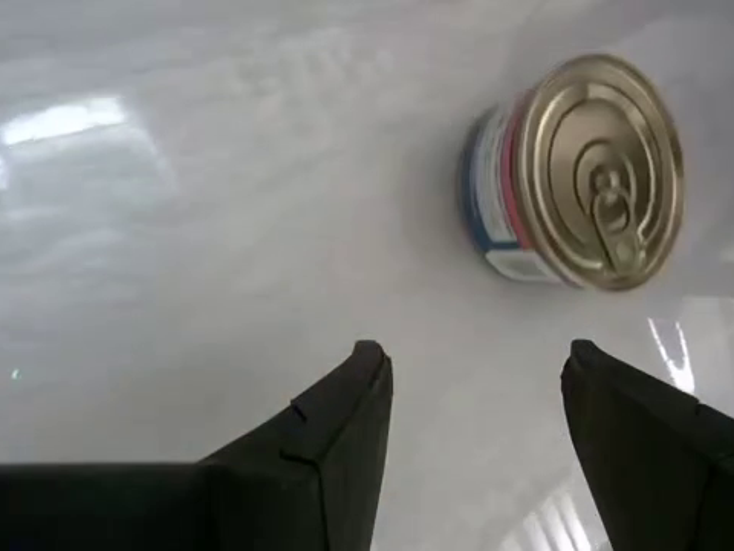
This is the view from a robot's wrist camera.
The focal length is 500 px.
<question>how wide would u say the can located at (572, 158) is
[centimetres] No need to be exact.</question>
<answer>8</answer>
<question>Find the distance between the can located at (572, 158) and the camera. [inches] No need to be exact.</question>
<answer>7</answer>
